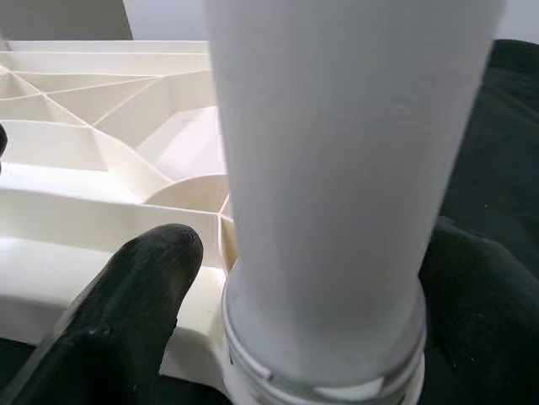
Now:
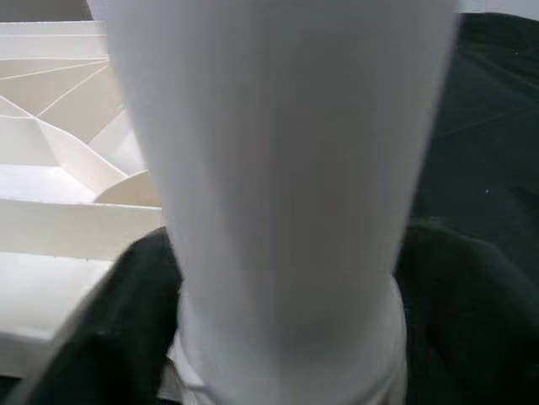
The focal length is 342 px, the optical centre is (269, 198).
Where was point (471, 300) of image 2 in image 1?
on the gripper
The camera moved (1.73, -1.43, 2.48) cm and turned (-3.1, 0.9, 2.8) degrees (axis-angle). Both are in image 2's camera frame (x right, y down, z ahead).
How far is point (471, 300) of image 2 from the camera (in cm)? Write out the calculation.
Match in image 1: it moves with the camera, so can't triangulate
Depth ≈ 6.3 cm
